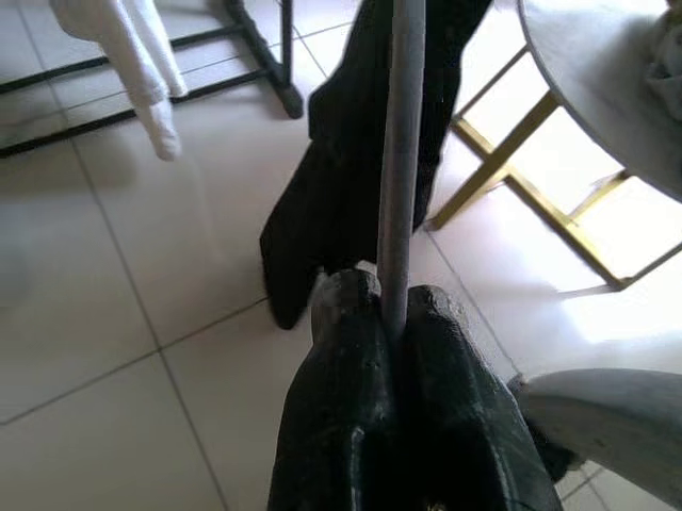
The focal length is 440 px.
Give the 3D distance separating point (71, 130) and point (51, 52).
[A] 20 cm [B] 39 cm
A
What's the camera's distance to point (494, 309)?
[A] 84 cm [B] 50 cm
A
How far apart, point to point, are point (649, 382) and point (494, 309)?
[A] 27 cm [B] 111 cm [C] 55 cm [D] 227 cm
C
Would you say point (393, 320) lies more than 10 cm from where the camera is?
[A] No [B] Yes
A
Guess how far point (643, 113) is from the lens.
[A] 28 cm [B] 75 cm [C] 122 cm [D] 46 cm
D
